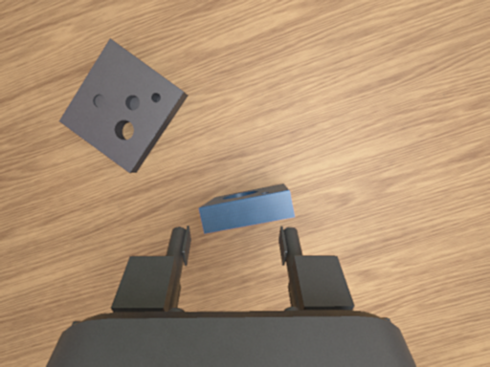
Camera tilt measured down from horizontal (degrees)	84
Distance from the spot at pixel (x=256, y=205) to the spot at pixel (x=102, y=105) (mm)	190
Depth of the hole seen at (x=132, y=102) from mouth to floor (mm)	9
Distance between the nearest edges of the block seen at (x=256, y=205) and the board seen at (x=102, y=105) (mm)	83
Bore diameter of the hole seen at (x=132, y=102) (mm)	15
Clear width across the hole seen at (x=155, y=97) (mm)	10
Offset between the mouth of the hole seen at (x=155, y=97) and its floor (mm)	14
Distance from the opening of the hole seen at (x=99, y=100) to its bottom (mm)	3
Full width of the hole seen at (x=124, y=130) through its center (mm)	20
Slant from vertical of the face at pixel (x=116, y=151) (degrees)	90
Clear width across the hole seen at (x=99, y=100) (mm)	13
